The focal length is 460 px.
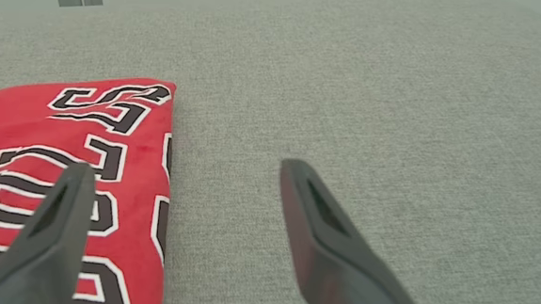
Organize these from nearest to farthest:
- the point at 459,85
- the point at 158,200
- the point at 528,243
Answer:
the point at 158,200
the point at 528,243
the point at 459,85

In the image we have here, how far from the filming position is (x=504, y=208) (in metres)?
0.256

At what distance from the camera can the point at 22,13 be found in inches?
16.10

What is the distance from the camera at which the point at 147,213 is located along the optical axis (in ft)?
0.642

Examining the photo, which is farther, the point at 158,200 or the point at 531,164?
the point at 531,164

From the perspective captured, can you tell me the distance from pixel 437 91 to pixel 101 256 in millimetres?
249

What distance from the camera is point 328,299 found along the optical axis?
8.6 centimetres

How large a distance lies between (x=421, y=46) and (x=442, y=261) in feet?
0.690

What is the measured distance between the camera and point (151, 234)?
0.189m

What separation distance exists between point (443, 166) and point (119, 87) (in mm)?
185

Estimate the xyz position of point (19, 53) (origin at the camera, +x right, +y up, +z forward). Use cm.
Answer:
(-19.7, 7.8, 33.5)

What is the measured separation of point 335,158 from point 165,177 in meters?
0.099

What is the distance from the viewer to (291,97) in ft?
1.023

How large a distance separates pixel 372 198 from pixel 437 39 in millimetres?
206

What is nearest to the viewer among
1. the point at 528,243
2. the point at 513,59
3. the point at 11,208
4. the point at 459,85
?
the point at 11,208

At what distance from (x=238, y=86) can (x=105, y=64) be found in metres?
0.101

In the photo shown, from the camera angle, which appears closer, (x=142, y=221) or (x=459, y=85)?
(x=142, y=221)

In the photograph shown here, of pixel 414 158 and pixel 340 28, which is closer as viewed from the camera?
pixel 414 158

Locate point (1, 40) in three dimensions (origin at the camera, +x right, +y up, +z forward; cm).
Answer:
(-22.4, 9.4, 35.2)

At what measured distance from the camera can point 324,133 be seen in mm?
286

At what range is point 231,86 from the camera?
1.036ft

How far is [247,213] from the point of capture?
0.233 metres

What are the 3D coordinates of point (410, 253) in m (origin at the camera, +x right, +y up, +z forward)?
(0.061, -0.046, 0.228)
